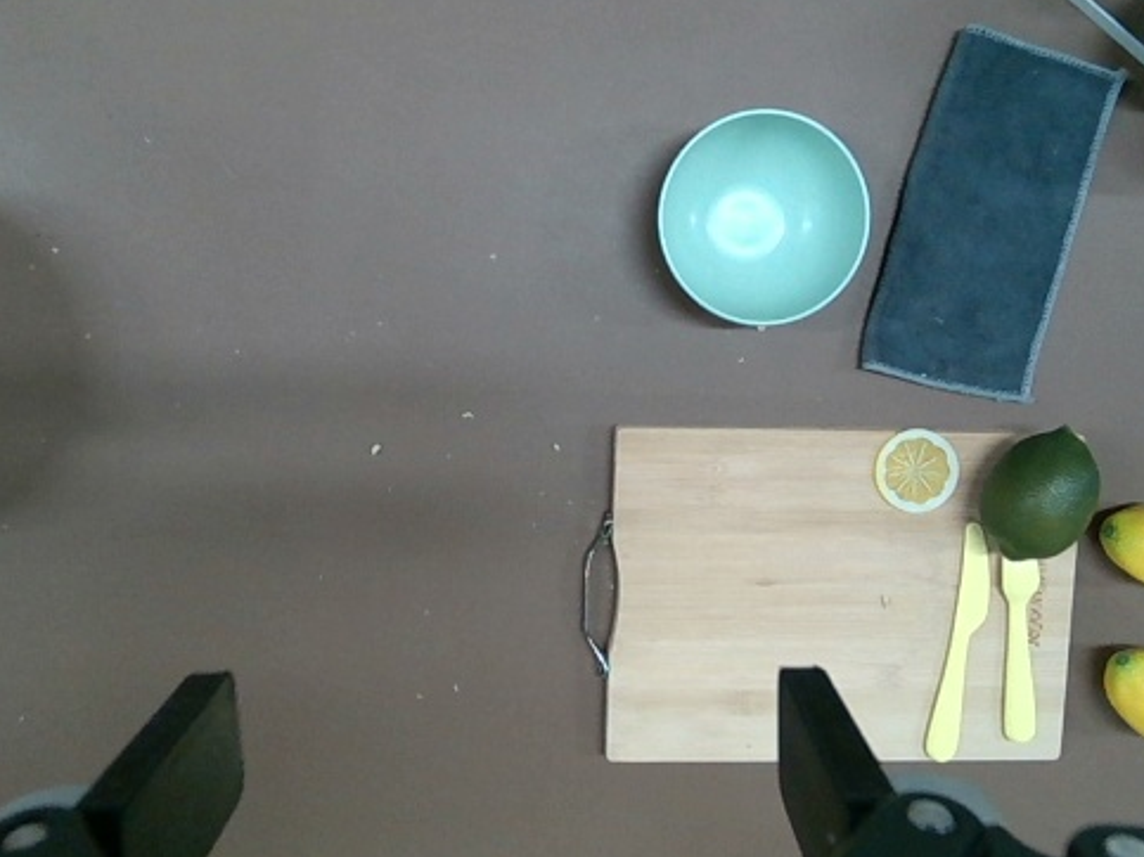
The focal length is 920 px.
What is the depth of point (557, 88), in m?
0.607
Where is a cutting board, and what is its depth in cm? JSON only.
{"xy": [763, 550], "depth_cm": 62.9}
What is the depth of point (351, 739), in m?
0.638
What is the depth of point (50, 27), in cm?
58.9
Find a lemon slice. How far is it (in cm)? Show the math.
Pixel: (915, 472)
Edge pixels: (875, 471), (958, 471)
Size in pixels = 958 - 875 = 83 px
Real size ≈ 5.8 cm
Distance from the camera = focal length · real size / size in pixels = 920 · 5.8 / 83 = 64.3 cm
